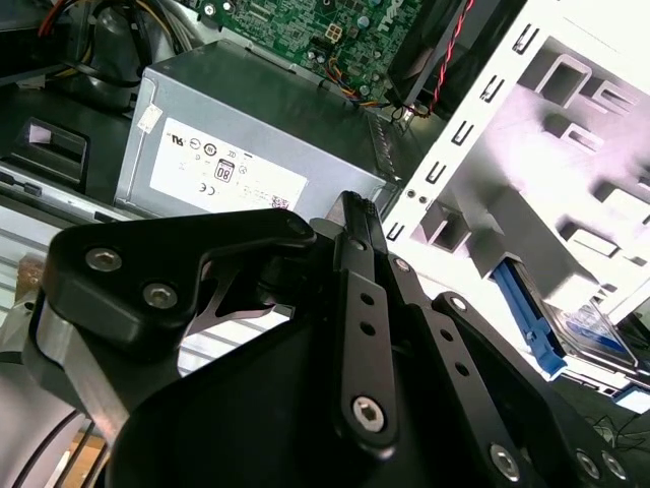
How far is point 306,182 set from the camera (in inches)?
8.51

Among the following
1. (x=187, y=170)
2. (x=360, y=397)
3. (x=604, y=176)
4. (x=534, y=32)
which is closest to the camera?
(x=360, y=397)

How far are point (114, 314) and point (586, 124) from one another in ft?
1.298

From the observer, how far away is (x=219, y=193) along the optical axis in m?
0.222

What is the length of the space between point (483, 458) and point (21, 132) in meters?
0.252

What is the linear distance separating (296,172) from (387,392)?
160mm

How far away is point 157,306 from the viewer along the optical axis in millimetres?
70

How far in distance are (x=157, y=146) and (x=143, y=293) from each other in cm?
15.9

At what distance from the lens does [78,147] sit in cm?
21.3

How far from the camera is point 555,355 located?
0.919 ft

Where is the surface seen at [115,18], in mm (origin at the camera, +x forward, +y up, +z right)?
(309, 173, -162)

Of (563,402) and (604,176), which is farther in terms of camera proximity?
(604,176)

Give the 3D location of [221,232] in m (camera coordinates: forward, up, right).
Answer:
(0.098, 0.002, -0.025)

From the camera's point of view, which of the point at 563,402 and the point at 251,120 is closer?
the point at 563,402

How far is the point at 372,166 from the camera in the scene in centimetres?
22.5

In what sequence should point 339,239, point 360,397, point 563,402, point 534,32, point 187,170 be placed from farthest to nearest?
point 187,170, point 534,32, point 339,239, point 563,402, point 360,397

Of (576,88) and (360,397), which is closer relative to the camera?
(360,397)

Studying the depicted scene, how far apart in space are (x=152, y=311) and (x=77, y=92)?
0.349 metres

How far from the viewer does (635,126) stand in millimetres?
342

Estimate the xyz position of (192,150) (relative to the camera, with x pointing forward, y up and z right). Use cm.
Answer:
(20.9, 4.7, -6.9)

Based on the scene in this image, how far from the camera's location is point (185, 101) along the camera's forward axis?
0.642ft

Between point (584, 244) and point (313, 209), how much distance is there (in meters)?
0.315

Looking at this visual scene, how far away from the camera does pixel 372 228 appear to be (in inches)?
5.72
